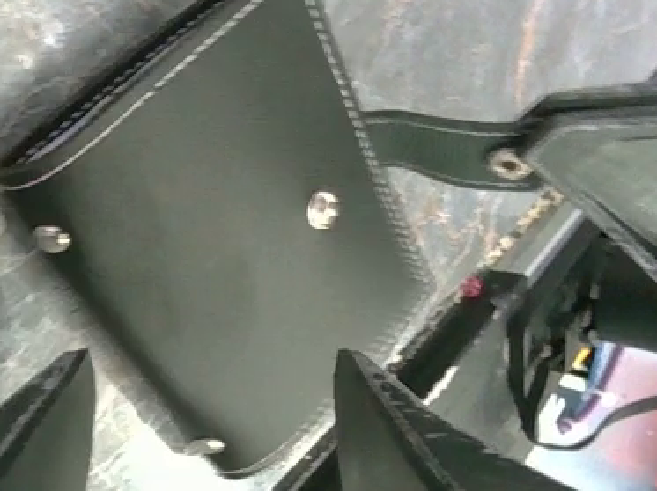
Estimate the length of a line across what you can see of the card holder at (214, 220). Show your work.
True size ~ 8.1 cm
Opposite edges: (87, 333), (369, 138)
Size in the image = sqrt((369 - 87)**2 + (333 - 138)**2) = 343 px
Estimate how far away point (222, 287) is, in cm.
16.9
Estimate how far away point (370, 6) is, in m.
0.227
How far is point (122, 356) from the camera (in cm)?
17.0
